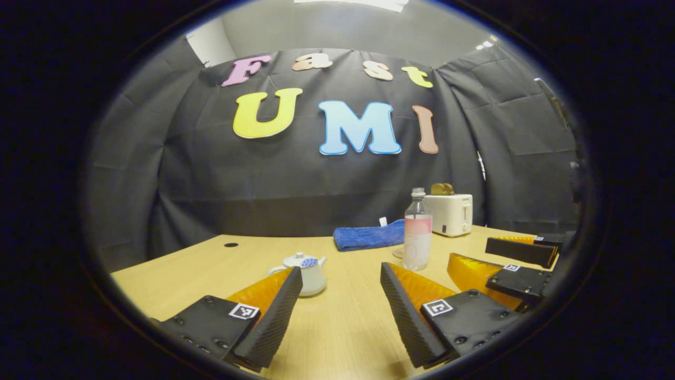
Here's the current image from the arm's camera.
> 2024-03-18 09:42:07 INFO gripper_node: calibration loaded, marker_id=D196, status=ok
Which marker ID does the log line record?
The log line records marker ID D196.
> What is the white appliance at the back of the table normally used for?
It is used for toasting slices of bread.
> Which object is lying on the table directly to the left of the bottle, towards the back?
A folded blue towel
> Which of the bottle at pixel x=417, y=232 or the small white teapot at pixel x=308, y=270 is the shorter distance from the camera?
small white teapot
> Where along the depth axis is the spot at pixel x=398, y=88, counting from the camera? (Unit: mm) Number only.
747
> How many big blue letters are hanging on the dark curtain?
Just one
